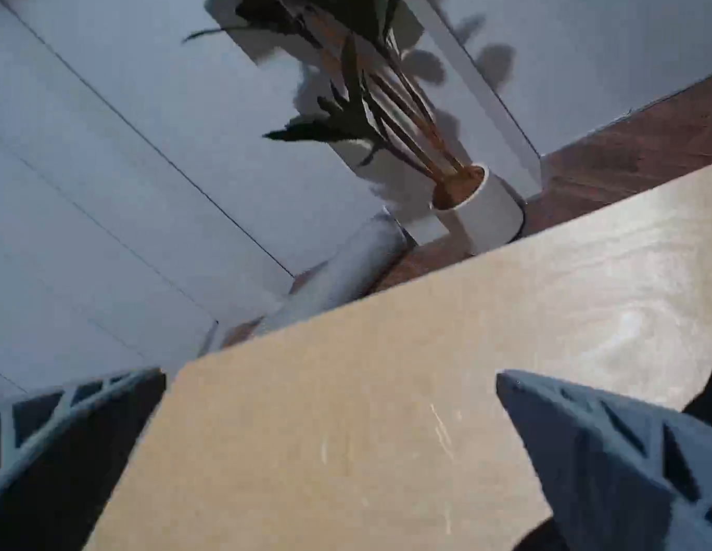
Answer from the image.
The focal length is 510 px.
Tell me the distance from the viewpoint to point (313, 299). 180.7 cm.
Estimate the distance that separates point (545, 19) and point (174, 506). 157.4 cm.
Given point (289, 16) and point (580, 354), return the one closer to the camera. Point (580, 354).
